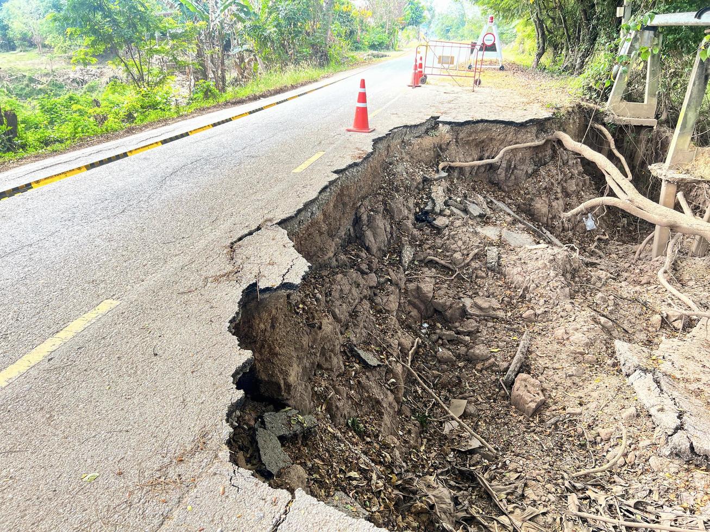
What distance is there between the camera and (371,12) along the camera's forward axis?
41719 millimetres

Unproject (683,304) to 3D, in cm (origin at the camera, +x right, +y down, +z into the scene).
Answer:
(477, 56, 669)

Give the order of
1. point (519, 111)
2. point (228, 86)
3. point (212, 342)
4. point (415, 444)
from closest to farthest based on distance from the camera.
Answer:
1. point (212, 342)
2. point (415, 444)
3. point (519, 111)
4. point (228, 86)

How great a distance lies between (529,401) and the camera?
4.85 meters

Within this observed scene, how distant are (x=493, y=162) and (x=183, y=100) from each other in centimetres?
1064

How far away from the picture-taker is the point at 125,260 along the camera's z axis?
405cm

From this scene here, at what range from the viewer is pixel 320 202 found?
211 inches

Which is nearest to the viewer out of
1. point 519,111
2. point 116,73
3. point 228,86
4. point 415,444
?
point 415,444

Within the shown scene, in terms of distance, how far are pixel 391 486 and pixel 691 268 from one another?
6897 mm

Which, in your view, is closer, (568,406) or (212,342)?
(212,342)

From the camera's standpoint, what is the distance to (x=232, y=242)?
170 inches

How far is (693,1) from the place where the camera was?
350 inches

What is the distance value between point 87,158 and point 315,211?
4.26 metres

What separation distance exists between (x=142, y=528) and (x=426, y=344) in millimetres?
4101

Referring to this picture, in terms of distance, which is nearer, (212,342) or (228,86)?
(212,342)

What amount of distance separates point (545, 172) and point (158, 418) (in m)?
8.45

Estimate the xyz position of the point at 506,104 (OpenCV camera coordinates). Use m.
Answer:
(3.37, -3.60, 10.25)

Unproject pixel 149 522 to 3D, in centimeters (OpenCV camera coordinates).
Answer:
(-89, 112, 201)

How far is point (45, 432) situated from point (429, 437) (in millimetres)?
3229

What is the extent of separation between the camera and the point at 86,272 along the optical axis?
3.86 meters

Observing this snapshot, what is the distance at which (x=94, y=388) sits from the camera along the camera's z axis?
8.85 ft

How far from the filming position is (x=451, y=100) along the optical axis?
1089 centimetres

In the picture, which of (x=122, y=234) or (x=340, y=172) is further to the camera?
(x=340, y=172)
